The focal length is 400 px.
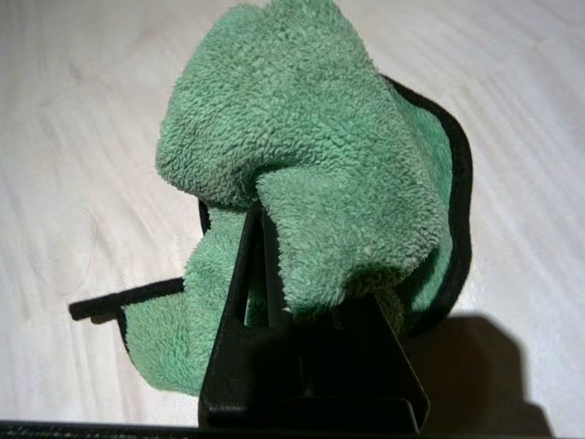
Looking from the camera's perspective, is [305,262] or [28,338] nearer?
[305,262]

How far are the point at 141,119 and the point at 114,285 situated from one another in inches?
3.90

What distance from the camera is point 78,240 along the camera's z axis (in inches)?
8.19

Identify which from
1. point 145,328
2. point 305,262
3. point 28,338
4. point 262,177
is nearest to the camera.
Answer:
point 305,262

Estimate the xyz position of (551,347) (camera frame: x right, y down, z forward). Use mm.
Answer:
(99, 49, 160)

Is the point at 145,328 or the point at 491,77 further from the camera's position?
the point at 491,77

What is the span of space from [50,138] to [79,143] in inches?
0.94

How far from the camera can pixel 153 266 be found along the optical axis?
0.642ft

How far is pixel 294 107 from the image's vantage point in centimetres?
10.3

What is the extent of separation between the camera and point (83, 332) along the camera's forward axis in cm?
19.0

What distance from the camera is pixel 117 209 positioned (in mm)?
210

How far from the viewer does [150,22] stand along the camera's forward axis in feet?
0.824

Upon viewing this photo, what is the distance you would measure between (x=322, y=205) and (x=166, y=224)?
0.127 m

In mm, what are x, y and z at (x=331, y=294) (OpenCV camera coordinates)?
(8, 16, 88)

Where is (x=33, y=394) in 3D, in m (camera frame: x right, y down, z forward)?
(-0.130, 0.088, 0.184)

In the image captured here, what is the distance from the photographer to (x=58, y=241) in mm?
210

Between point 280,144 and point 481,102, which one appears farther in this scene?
point 481,102

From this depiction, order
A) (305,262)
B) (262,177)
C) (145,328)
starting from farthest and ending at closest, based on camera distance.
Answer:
(145,328), (262,177), (305,262)

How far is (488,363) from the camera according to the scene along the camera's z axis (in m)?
0.161

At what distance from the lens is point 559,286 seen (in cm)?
16.6

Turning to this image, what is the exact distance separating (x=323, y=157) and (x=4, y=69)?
28.2 centimetres

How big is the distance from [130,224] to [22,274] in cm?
7.0

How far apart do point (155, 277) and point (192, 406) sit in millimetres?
63
